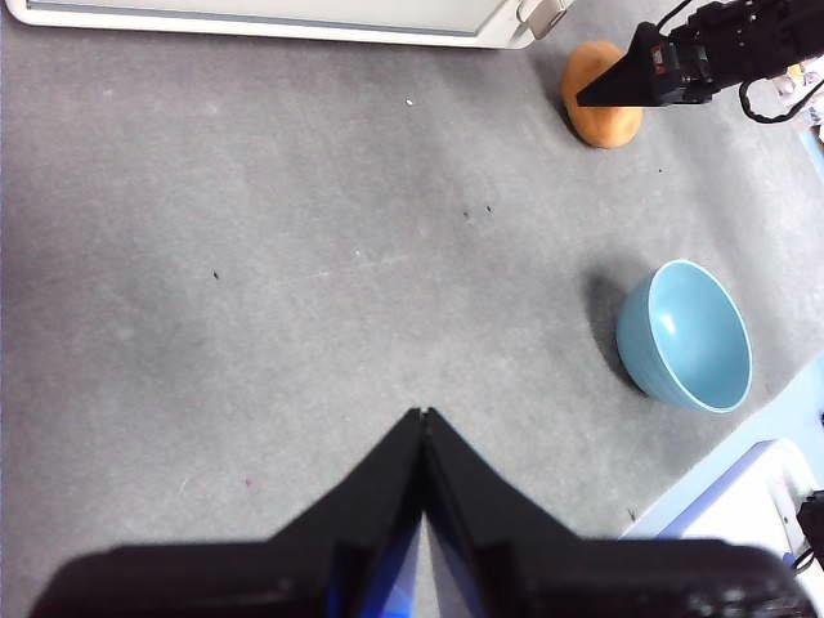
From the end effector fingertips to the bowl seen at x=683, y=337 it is 44.3 centimeters.
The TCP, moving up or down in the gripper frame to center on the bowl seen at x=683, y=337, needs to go 12.8 centimeters down.
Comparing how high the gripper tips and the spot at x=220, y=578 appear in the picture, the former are higher.
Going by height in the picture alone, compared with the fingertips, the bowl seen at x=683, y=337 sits higher.
